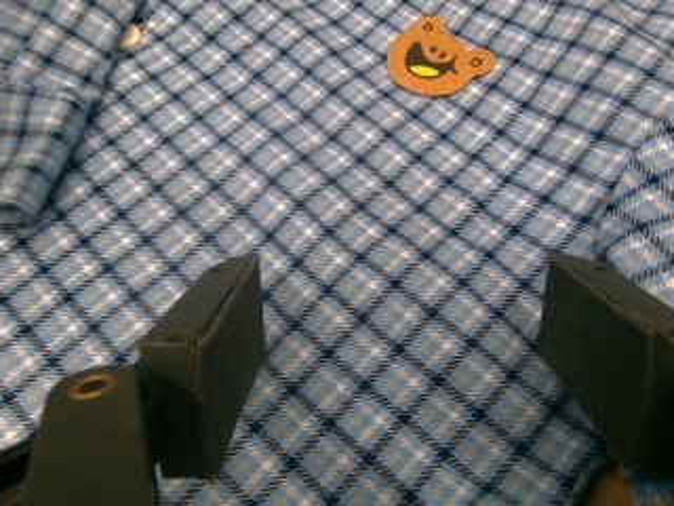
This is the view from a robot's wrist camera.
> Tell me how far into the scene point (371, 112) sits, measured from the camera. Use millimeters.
134 millimeters.
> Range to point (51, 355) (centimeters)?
Somewhere near 10.9 centimeters.
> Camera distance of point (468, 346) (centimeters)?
Somewhere near 10.6 centimeters.
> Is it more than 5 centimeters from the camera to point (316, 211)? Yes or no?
yes
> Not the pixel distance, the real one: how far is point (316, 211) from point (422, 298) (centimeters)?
It's about 3.6 centimeters.
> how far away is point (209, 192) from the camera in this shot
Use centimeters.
12.5 centimeters or so.
